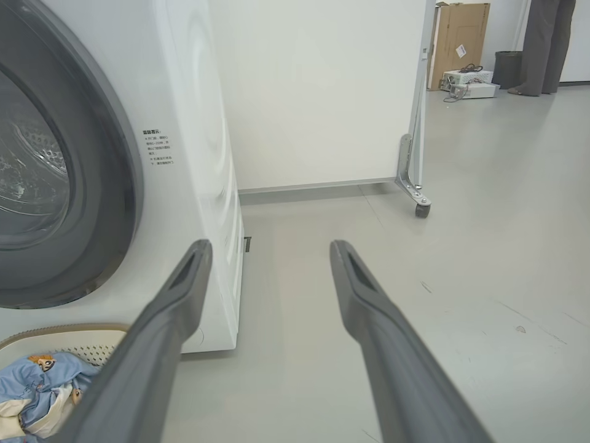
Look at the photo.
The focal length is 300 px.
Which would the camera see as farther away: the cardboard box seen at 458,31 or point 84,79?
the cardboard box seen at 458,31
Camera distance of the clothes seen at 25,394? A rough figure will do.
398 mm
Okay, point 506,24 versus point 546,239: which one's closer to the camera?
point 546,239
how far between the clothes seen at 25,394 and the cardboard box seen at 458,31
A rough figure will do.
3317 mm
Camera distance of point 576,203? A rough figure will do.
1058 mm
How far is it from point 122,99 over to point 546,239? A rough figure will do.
1079 mm
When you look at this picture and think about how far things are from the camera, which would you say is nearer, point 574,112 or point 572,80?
point 574,112
